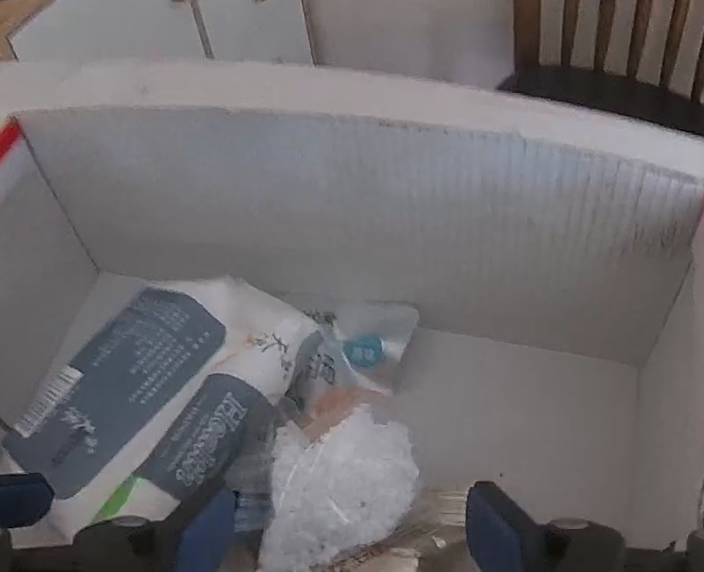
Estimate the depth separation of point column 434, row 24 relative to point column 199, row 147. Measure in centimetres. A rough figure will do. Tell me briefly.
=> Roughly 77 centimetres farther from the camera.
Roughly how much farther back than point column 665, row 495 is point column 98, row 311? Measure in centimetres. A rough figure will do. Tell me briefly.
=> About 14 centimetres.
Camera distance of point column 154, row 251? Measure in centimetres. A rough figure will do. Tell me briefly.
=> The camera is 29 centimetres from point column 154, row 251.
